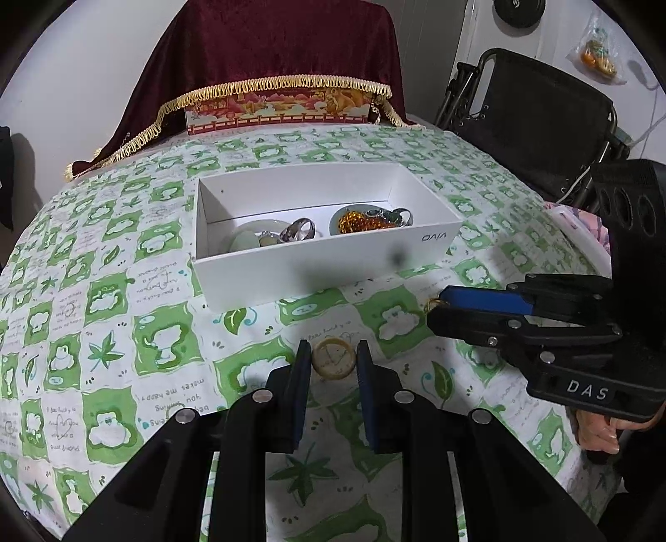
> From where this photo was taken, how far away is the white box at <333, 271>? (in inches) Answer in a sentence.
The picture puts the white box at <333, 271> at a depth of 6.3 inches.
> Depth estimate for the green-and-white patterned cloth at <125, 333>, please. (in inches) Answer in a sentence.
Along the camera's viewing axis, the green-and-white patterned cloth at <125, 333> is 4.6 inches out.
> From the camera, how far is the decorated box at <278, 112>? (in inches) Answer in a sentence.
The distance between the camera and the decorated box at <278, 112> comes out to 17.0 inches.
